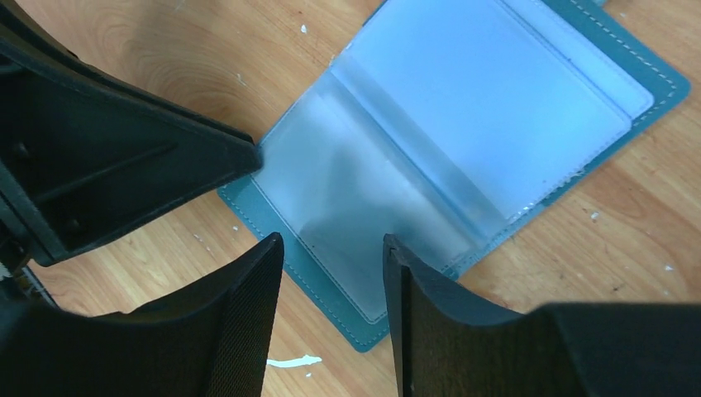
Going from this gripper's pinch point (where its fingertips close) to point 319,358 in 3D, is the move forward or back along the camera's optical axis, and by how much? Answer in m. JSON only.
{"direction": "forward", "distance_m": 0.025}

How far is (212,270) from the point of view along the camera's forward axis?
0.191 metres

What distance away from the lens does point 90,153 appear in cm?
13.0

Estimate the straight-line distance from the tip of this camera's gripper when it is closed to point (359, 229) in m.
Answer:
0.017

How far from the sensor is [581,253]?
13.4cm

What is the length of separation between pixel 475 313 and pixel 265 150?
0.131m

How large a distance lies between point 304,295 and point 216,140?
84mm

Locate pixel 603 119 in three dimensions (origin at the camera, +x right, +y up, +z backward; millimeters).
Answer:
(93, 28, -128)

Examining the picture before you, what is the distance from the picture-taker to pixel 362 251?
162mm

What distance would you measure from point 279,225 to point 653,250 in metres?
0.151

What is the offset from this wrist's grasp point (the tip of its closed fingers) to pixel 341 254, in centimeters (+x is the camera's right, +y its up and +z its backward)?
(0.3, -0.7, -1.6)

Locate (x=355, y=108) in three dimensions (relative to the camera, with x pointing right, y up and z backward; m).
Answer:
(0.004, 0.039, -0.158)

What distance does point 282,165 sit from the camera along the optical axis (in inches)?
6.74

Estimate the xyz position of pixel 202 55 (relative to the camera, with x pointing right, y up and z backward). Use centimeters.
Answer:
(-7.5, 7.3, -18.2)

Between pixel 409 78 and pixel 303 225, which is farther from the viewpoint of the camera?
pixel 303 225

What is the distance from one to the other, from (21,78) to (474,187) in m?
0.163

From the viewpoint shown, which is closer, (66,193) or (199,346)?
(199,346)

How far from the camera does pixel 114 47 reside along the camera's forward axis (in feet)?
0.660

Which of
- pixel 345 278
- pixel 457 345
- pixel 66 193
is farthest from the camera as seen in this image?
pixel 345 278

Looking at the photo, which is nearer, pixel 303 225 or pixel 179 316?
pixel 179 316

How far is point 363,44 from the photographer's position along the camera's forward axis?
0.504 feet

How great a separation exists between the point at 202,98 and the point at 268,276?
0.112m

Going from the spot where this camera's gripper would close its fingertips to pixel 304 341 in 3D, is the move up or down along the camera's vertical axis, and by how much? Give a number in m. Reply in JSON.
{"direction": "down", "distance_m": 0.052}

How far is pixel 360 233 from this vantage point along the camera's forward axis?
0.161 meters

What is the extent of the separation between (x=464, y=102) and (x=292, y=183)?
0.278 feet

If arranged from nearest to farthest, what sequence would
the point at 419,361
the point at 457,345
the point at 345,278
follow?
the point at 457,345, the point at 419,361, the point at 345,278

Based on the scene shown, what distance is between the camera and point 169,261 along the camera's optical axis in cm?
20.0
